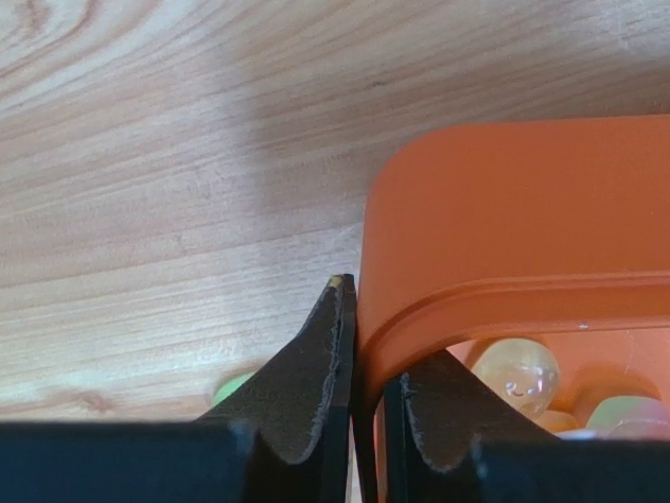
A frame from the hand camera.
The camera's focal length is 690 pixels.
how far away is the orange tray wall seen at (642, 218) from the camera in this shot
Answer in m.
0.100

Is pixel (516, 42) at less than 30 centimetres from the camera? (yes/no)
yes

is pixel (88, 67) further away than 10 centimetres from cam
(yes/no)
yes

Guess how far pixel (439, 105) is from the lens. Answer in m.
0.173

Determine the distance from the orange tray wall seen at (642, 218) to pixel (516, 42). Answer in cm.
8.0

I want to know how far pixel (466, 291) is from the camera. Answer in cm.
9.6

